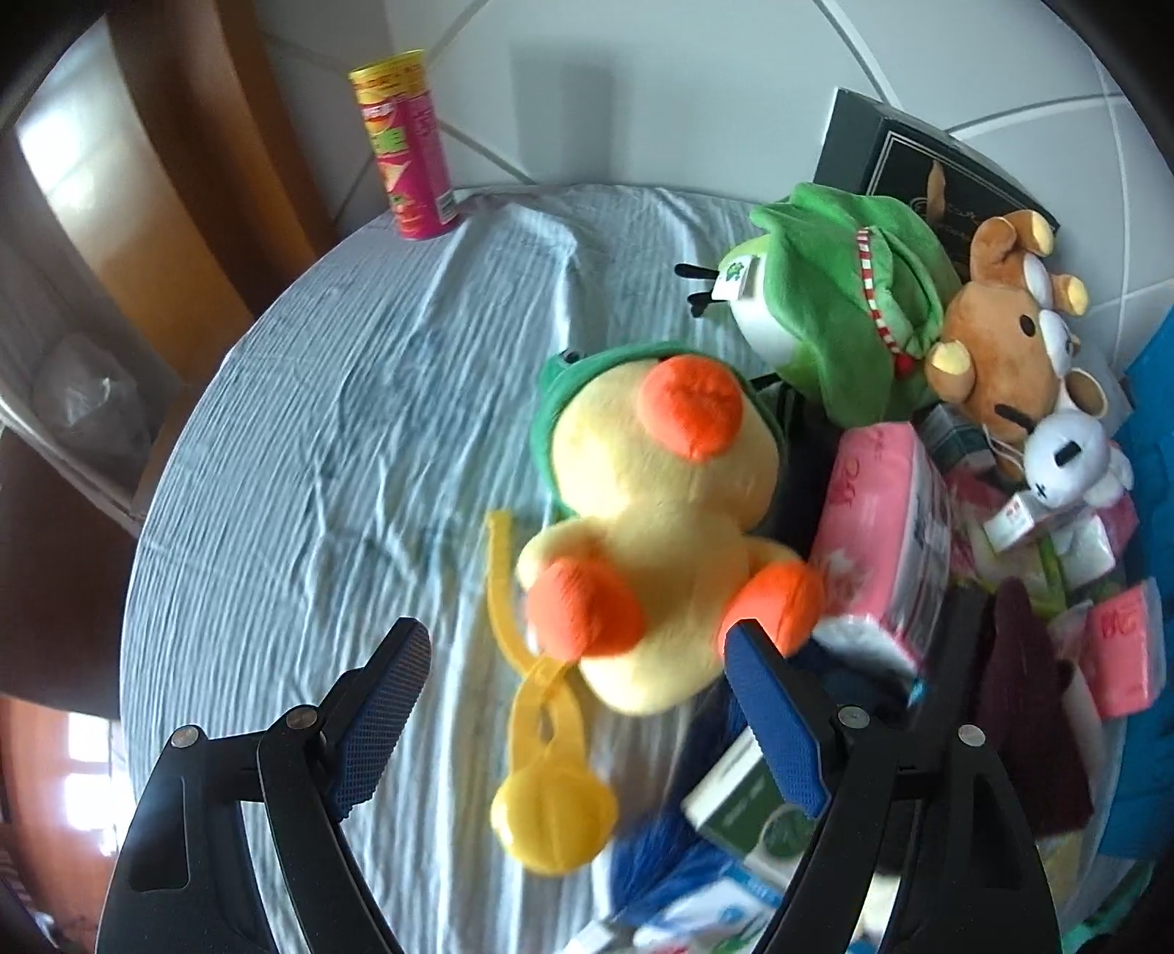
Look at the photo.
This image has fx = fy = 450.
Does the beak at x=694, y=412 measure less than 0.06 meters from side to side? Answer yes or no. yes
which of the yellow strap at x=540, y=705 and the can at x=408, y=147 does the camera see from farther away the can
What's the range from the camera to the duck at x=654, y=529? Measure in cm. approx. 17.5 centimeters
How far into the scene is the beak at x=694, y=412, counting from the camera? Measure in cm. approx. 17.3 centimeters
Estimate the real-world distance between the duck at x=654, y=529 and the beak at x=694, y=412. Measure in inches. approx. 1.9 inches
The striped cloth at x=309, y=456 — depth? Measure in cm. approx. 28.7 centimeters
